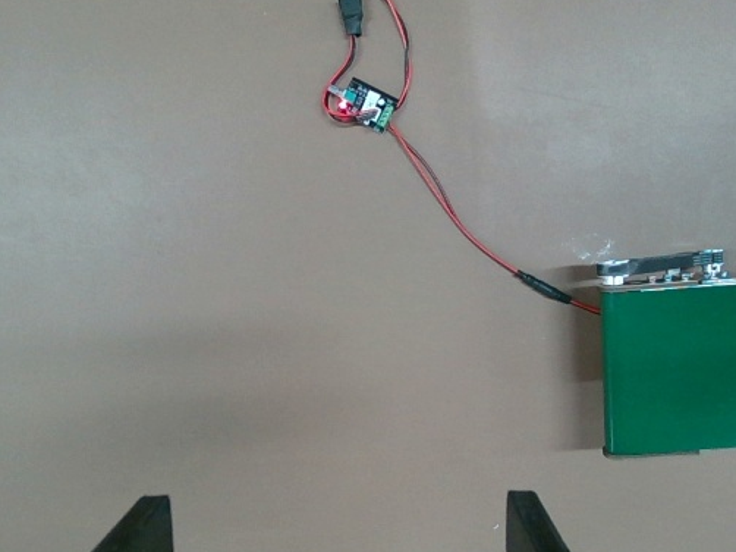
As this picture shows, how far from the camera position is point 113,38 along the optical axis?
555 mm

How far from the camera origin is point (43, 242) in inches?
22.83

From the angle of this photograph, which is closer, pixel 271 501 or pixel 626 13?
pixel 626 13

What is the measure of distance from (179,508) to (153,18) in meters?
0.498

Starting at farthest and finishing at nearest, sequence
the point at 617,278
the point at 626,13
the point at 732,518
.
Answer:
1. the point at 732,518
2. the point at 626,13
3. the point at 617,278

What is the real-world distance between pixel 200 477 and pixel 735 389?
1.719 feet

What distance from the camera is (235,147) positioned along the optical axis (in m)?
0.560

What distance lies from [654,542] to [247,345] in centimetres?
47.1

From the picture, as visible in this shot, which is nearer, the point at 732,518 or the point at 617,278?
the point at 617,278

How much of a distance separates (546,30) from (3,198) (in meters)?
0.558

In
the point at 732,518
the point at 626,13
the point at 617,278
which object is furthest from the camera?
the point at 732,518

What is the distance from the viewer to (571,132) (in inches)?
21.34

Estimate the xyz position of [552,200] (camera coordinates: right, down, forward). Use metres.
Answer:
(0.179, -0.073, 0.549)

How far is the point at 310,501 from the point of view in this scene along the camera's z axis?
23.34 inches

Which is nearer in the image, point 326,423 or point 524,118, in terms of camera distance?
point 524,118

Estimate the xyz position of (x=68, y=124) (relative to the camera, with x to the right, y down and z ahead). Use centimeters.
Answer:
(-29.6, -15.0, 56.6)

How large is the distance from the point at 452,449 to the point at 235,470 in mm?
228

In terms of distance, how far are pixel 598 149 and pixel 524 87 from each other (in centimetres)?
9.3

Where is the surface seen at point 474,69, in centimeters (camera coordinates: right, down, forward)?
(10.1, -19.5, 54.1)

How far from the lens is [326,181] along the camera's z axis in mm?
559

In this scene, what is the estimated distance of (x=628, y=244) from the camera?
54.9 centimetres

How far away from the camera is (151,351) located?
1.921 ft

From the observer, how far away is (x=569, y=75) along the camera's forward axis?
537 millimetres
